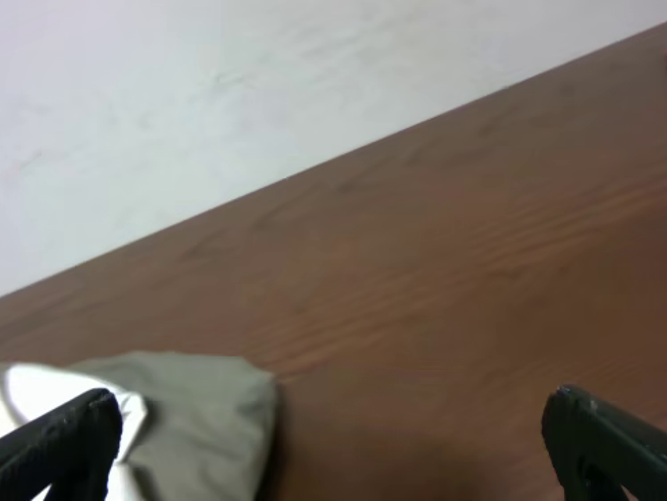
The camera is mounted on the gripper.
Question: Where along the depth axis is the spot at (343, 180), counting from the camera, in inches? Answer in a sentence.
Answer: The z-distance from the camera to the spot at (343, 180) is 22.5 in.

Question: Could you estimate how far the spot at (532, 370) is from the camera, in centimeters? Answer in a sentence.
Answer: The range from the camera to the spot at (532, 370) is 27.9 cm.

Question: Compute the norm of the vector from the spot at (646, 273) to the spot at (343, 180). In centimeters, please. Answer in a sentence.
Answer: The distance from the spot at (646, 273) to the spot at (343, 180) is 34.6 cm.

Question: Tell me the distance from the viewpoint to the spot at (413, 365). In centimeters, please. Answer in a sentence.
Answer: The distance between the lens and the spot at (413, 365) is 30.8 cm.

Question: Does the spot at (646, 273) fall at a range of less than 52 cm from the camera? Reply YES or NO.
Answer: YES

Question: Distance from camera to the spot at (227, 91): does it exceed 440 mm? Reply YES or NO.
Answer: YES

